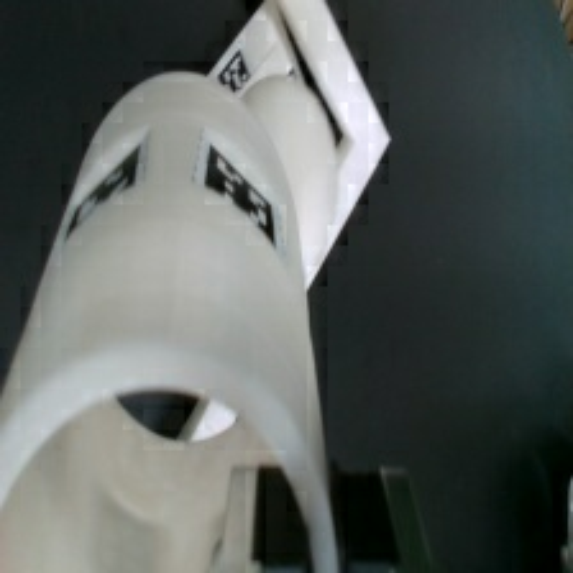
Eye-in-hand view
Between the surface at (44, 246) and the surface at (377, 321), the one closer to the camera is the surface at (44, 246).
The estimated depth of the surface at (341, 172) from the camera is 30.8 cm.
The estimated depth of the surface at (52, 62) from the camera is 28.8 cm.
The surface at (553, 492) is farther from the camera than the surface at (361, 234) by 8.1 cm.
Along the camera's viewing axis, the surface at (323, 374) is 36.2 cm out.
